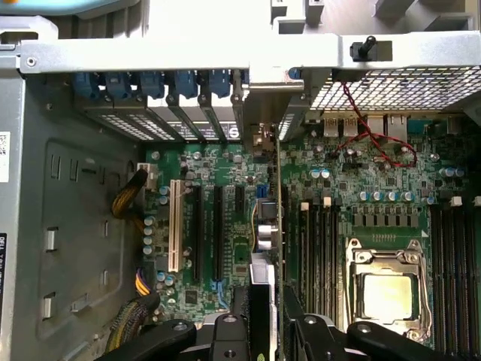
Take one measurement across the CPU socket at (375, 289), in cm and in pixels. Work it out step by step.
True size ≈ 7.4 cm
Edges: (345, 289), (427, 290)
Size in the image = √((427 - 345)² + (290 - 289)²) = 82 px
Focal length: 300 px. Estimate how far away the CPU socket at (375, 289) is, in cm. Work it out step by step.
Distance = focal length × true size / size in the image = 300 × 7.4 / 82 = 27.1 cm
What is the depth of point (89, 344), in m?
0.212
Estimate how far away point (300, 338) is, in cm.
8.9
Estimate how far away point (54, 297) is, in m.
0.174
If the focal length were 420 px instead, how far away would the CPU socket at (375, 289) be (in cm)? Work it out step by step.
Distance = focal length × true size / size in the image = 420 × 7.4 / 82 = 37.9 cm
